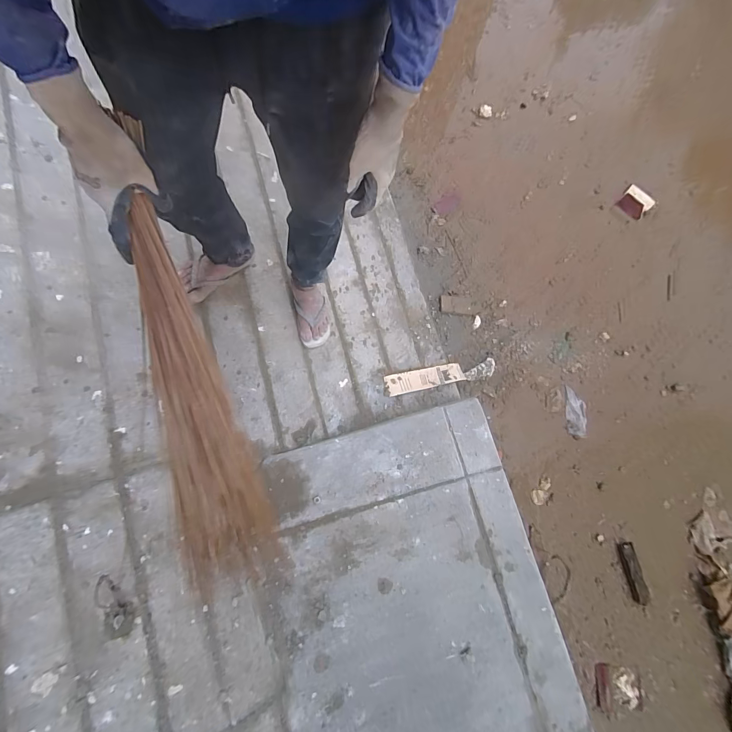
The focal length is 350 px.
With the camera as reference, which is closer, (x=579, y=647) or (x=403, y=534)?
(x=403, y=534)

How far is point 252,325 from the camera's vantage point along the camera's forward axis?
3.261 ft

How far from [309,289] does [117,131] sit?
615mm

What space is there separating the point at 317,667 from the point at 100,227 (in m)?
1.211

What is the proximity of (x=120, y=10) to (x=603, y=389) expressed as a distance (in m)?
1.469

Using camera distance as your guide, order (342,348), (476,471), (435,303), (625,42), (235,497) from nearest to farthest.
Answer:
1. (235,497)
2. (476,471)
3. (342,348)
4. (435,303)
5. (625,42)

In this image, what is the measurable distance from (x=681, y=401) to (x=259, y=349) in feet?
4.737

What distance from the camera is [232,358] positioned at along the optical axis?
3.145ft

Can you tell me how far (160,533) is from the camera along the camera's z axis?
798 millimetres

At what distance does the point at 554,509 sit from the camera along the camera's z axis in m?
1.138

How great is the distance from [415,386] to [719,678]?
1260 millimetres

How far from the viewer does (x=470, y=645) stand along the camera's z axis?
87.5 cm

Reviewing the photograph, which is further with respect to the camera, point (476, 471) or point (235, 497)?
point (476, 471)

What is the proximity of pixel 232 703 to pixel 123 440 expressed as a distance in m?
0.622

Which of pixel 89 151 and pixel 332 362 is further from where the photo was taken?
pixel 332 362

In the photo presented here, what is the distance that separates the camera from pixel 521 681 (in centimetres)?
87.1

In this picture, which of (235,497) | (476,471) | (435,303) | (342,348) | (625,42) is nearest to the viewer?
(235,497)

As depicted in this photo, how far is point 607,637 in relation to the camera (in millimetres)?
1063

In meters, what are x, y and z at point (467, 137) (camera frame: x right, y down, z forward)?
(0.395, -0.893, 1.374)

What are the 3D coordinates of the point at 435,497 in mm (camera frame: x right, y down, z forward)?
(188, 354, 950)

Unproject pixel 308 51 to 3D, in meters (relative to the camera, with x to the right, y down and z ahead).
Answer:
(-0.073, -0.395, 0.443)

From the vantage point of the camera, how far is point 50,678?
0.669m

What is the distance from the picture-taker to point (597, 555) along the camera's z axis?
1111mm
